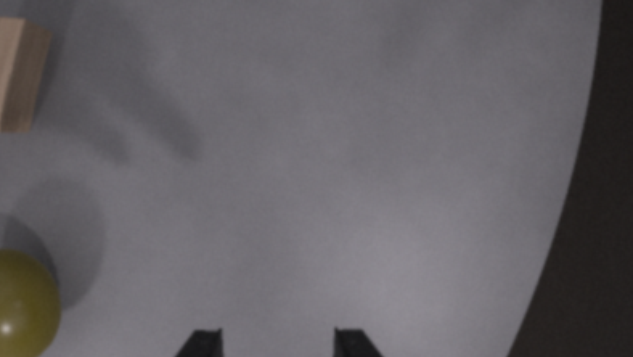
can u tell if the block is left or right of gripper
Answer:
Left
my fingertips and the spot at pixel [151, 195]: how far apart?
Answer:
Around 151 millimetres
Need to align with the spot at pixel [134, 29]: what's my horizontal and vertical correction?
Answer:
83 millimetres left, 129 millimetres up
Find the gripper-frame vertical offset from the pointing axis to the block.
Answer:
104 millimetres up
